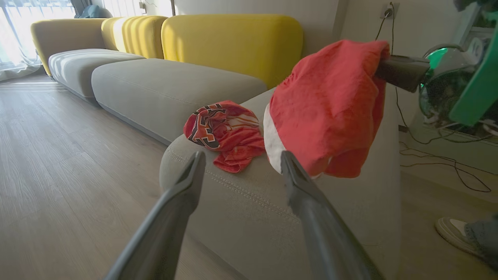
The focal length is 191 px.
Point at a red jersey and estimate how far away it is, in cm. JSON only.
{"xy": [223, 131], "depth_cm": 44.0}
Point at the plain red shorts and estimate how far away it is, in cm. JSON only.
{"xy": [331, 109], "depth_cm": 16.9}
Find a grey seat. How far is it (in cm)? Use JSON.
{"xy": [241, 210], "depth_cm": 37.9}
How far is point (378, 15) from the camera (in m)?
1.15
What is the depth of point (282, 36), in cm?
108.8
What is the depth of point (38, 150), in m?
1.05
